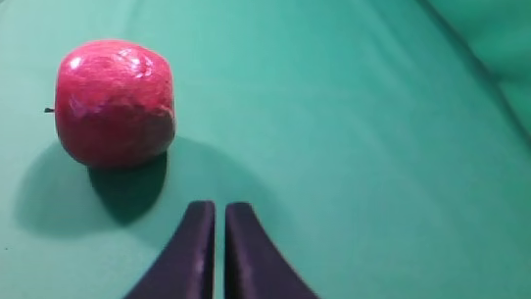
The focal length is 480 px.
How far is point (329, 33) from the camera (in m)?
0.48
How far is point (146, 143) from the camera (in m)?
0.28
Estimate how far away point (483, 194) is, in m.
0.32
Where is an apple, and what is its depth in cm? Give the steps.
Pixel: (113, 104)
Endpoints: (115, 40), (115, 168)
Span in the image = 168 - 40 = 128 px
True span: about 7.7 cm
Depth = focal length * true span / span in the image = 480 * 7.7 / 128 = 28.9 cm
